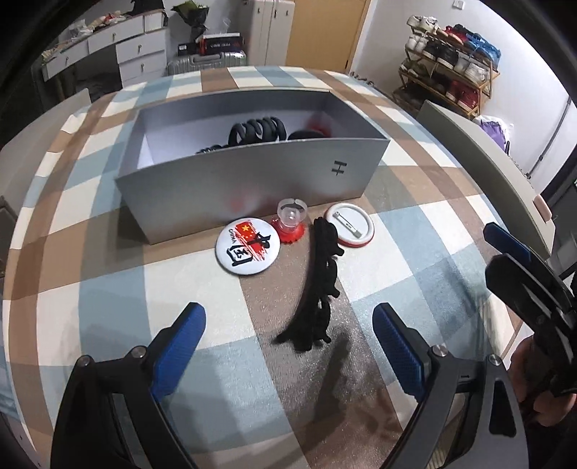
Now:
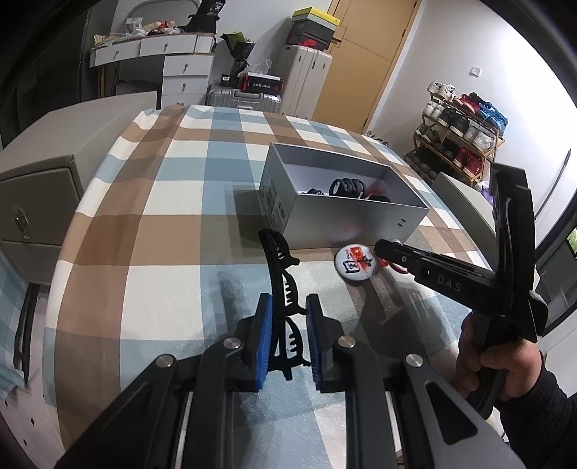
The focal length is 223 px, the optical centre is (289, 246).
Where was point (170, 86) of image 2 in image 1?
[128, 70]
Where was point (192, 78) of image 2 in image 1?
[149, 56]
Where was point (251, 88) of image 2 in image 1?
[210, 51]
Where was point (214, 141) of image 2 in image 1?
[129, 122]
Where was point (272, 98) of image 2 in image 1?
[235, 55]
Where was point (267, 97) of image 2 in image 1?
[229, 55]
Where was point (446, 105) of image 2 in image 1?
[430, 37]
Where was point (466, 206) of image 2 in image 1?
[461, 139]
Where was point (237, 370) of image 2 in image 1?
on the gripper
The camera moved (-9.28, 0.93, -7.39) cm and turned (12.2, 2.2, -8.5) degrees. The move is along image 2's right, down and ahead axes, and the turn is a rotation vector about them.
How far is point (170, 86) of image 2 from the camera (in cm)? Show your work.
Match in image 1: (128, 70)
Lens distortion: too large to triangulate
Estimated depth ~ 105.0 cm
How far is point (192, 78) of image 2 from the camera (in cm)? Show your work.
Match in image 1: (149, 56)
Lens distortion: too large to triangulate
Estimated depth ~ 106.8 cm
